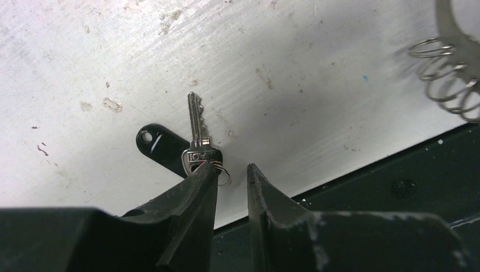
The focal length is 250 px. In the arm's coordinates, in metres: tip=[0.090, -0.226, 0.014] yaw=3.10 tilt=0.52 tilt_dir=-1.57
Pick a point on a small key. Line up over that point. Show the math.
Small key: pixel (202, 152)
Spot straight below the gripper: (230, 162)
Offset right in the image ≈ -0.017 m
Offset up in the image ≈ 0.007 m
Image right, in the arm's axes = (cos(yaw), sin(yaw)) = (cos(3.10), sin(3.10)) = (-0.999, 0.042)
Image up, in the arm's axes = (-sin(yaw), cos(yaw)) = (-0.042, -0.999)
Move = offset right × image right + offset up × image up = -0.017 × (-0.999, 0.042) + 0.007 × (-0.042, -0.999) = (0.017, -0.008) m
Target = tip + move = (0.090, -0.226) + (0.017, -0.008) = (0.107, -0.234) m
Distance to move = √(0.017² + (-0.008)²) = 0.019 m
Lined up already (within 0.02 m)? 0.019 < 0.02, so yes
